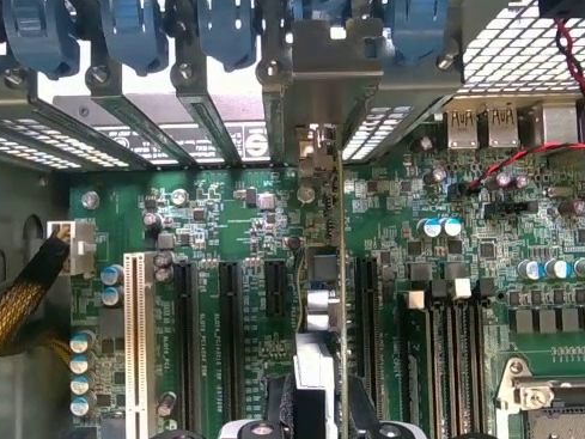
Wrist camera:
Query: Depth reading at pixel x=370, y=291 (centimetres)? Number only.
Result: 21.1
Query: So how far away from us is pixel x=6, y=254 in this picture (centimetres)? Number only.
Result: 18.0
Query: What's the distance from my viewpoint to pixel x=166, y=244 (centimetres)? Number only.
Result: 21.6
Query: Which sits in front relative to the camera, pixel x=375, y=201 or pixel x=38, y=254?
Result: pixel x=38, y=254
